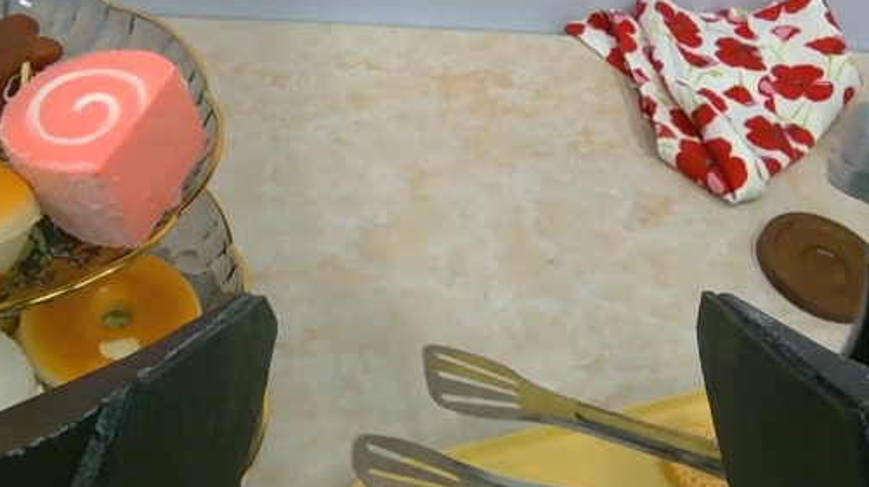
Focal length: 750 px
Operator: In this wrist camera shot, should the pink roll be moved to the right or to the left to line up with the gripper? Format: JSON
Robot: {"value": "right"}
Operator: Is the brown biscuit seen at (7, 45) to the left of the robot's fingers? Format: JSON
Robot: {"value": true}
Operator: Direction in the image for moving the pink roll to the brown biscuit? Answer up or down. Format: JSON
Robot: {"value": "up"}
